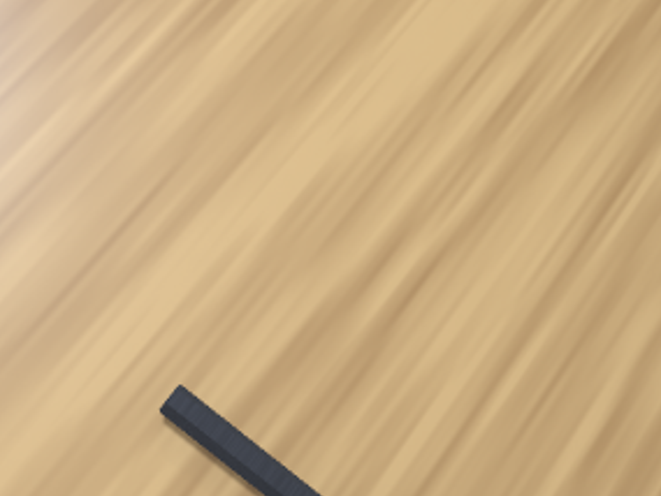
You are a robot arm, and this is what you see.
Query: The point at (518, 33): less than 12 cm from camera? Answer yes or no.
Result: No.
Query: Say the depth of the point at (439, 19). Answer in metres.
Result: 0.24 m.
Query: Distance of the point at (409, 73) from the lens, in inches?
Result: 9 in.
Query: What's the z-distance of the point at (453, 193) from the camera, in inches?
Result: 9 in.
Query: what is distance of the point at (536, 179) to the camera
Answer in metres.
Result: 0.24 m.
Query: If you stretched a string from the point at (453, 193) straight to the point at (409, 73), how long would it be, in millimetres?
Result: 29 mm.
